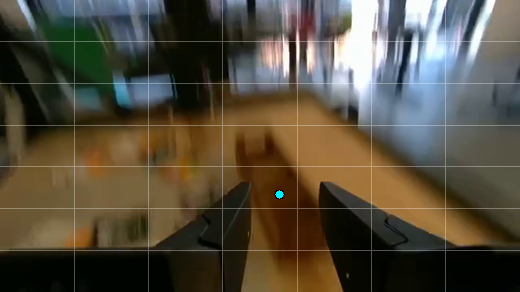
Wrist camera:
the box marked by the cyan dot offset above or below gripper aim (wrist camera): 140 millimetres down.
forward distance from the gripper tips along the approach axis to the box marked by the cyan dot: 233 millimetres.
